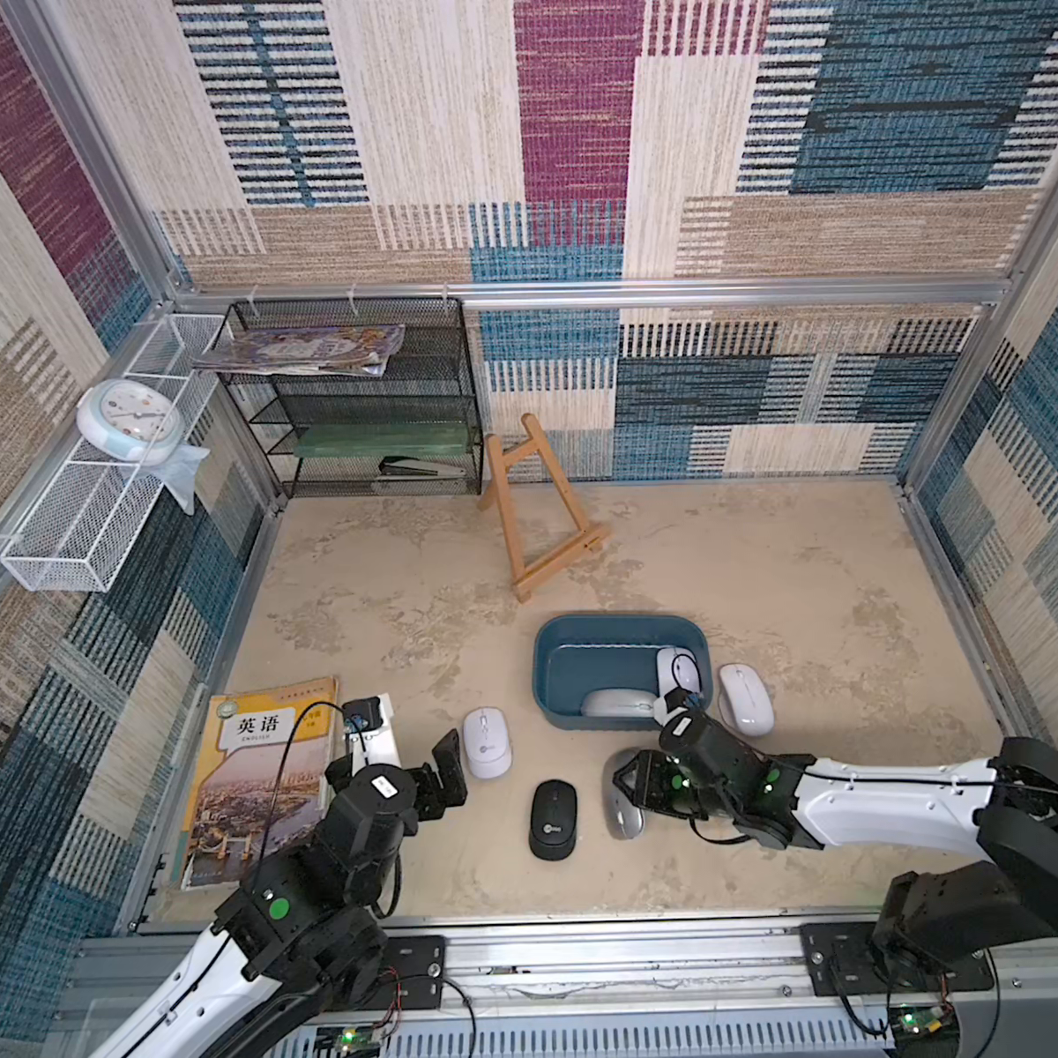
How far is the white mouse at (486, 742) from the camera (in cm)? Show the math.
Endpoints: (486, 704), (486, 780)
Actual size ≈ 10.0 cm
Size in pixels = 780 − 704 = 76 px
Focal length ≈ 670 px
Depth = focal length × actual size ÷ size in pixels = 670 × 10.0 ÷ 76 = 88.2 cm
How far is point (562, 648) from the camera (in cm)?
100.5
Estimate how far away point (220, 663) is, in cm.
106.1
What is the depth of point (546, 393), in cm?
111.2
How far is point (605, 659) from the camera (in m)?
0.990
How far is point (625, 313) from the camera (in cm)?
100.3
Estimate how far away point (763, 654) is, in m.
1.008
